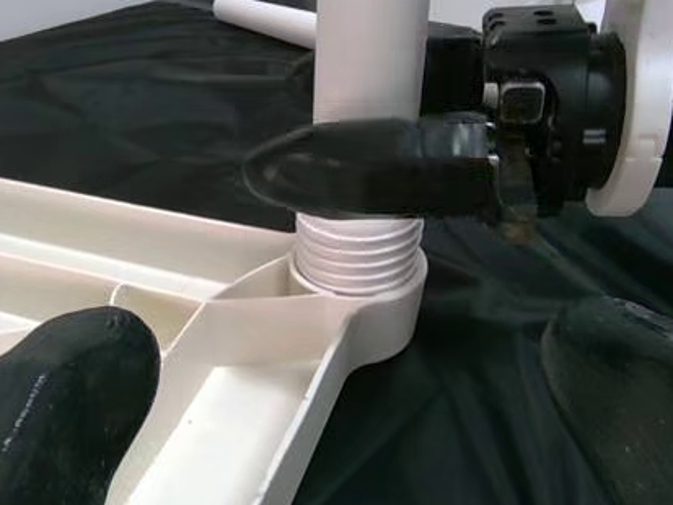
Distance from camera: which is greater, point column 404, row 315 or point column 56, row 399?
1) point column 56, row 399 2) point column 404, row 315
2) point column 404, row 315
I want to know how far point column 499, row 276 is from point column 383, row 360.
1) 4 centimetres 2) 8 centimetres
2) 8 centimetres
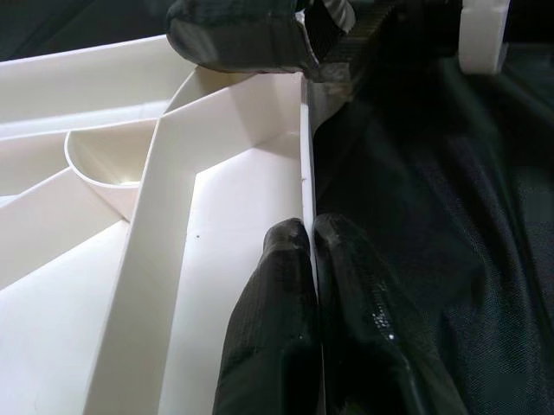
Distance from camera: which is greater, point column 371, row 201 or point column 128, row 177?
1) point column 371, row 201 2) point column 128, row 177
2) point column 128, row 177
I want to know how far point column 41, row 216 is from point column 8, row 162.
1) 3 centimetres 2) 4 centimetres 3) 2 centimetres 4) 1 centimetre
2) 4 centimetres
